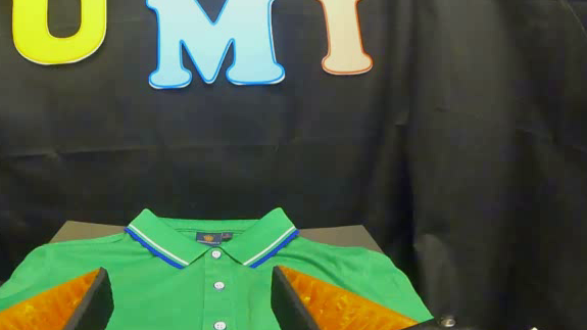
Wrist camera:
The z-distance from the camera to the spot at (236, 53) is 80 centimeters.
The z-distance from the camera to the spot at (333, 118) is 91 centimeters.
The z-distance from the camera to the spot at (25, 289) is 20 centimeters.
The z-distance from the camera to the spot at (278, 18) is 79 centimeters.
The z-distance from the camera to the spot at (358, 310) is 12 centimeters.
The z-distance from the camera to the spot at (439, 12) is 77 centimeters.
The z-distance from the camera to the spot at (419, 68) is 86 centimeters.
